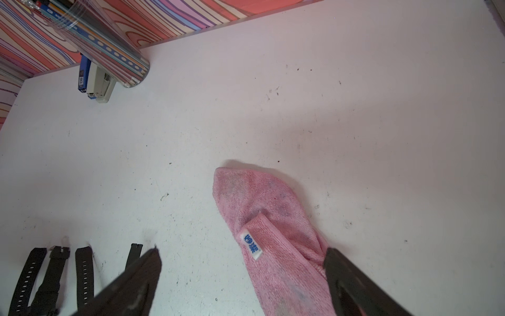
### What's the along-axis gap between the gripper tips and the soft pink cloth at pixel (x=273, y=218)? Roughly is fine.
0.12 m in the pointing direction.

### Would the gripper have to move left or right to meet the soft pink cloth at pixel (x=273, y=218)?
right

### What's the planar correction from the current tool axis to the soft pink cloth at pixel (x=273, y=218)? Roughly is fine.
Move the gripper 0.04 m to the right and 0.09 m down.

